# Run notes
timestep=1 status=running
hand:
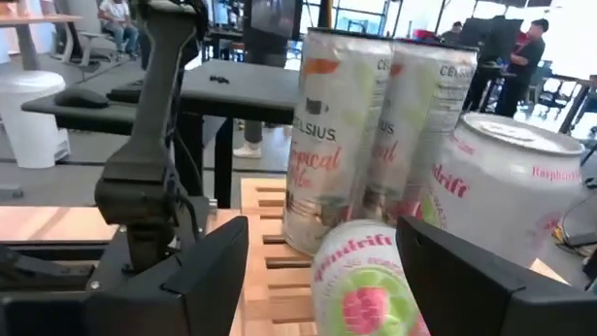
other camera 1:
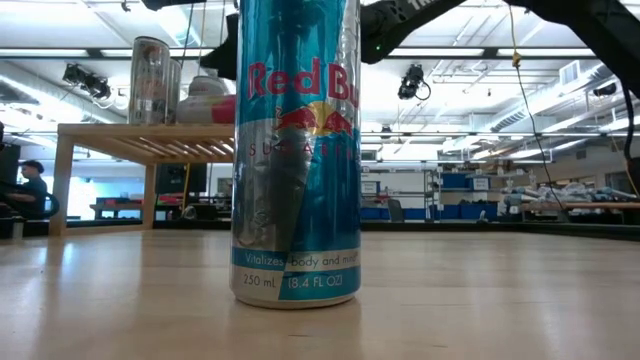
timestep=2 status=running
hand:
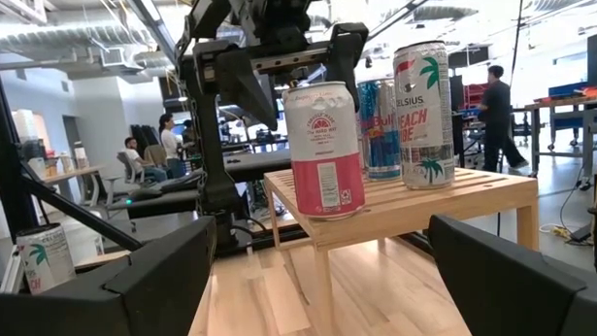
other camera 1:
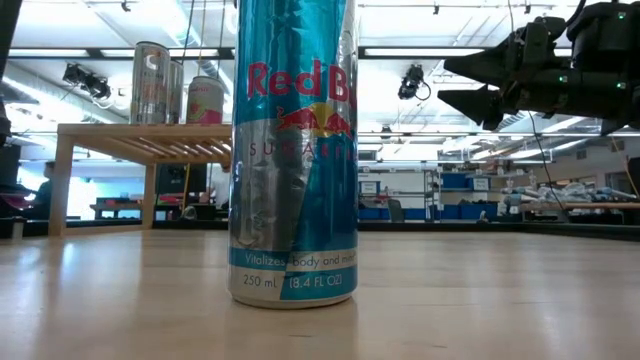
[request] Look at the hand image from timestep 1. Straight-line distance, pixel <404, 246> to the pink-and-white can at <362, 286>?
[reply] About 0.040 meters, straight-line.
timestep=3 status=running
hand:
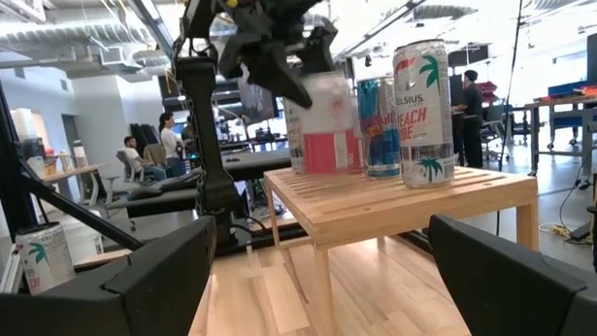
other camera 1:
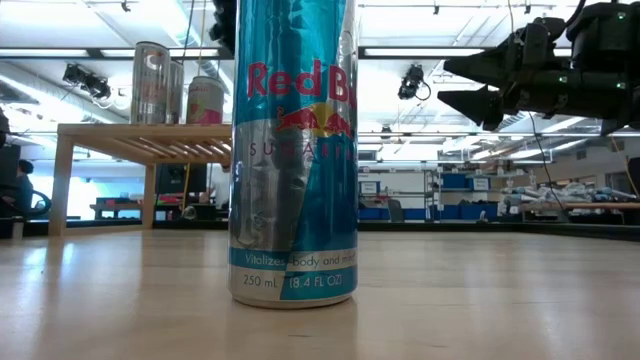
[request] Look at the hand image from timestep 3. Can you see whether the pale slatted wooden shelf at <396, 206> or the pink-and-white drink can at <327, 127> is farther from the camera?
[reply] The pink-and-white drink can.
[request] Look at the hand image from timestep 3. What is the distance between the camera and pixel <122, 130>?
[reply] It's roughly 4.890 meters from the lens.
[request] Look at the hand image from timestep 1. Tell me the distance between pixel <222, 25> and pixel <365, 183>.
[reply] 3.594 meters
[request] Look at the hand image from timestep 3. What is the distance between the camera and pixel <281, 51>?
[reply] It's roughly 0.346 meters from the lens.
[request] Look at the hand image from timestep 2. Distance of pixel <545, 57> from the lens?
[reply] That's 4.547 meters.
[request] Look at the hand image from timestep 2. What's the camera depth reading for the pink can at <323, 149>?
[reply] Roughly 0.271 meters.
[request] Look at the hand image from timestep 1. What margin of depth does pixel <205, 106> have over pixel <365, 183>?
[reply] 0.520 meters more distance.
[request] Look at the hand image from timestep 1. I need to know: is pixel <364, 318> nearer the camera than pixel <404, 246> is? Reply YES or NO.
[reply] NO
